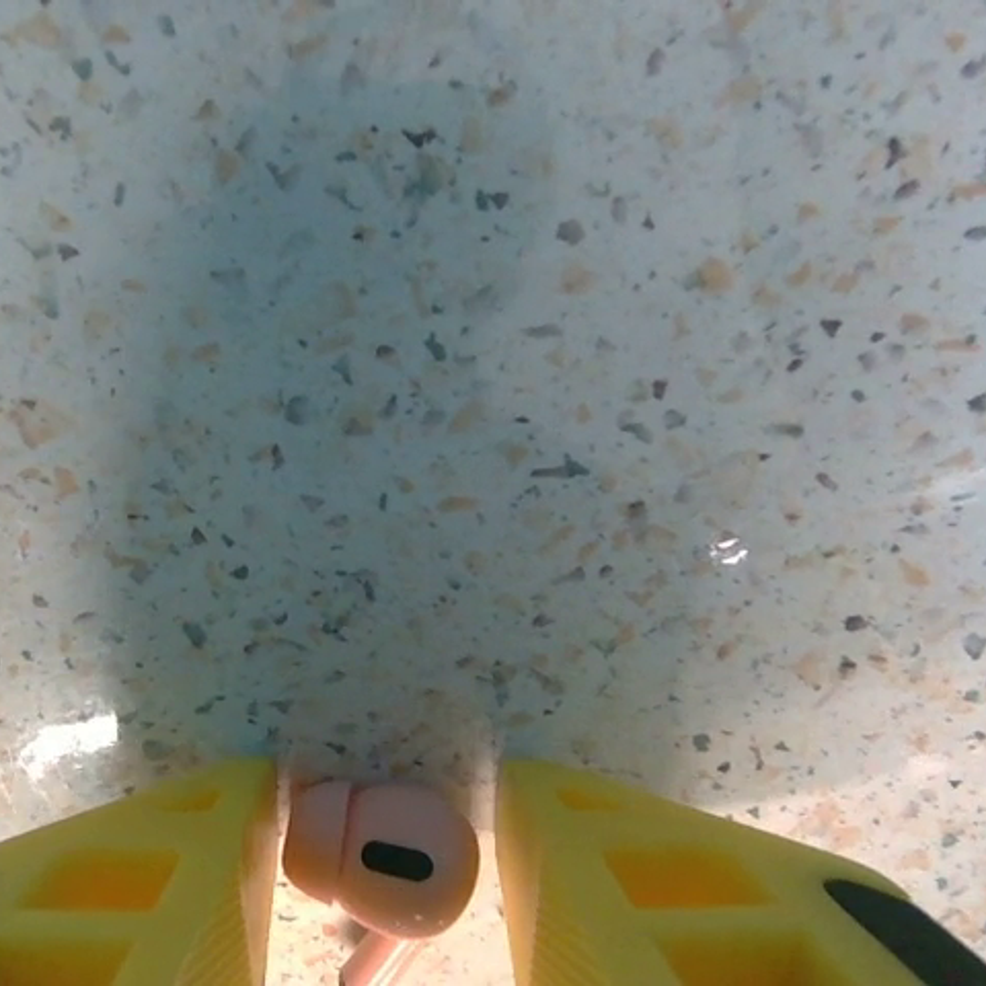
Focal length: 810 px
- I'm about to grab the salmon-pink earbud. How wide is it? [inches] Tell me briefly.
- Somewhere near 0.8 inches.
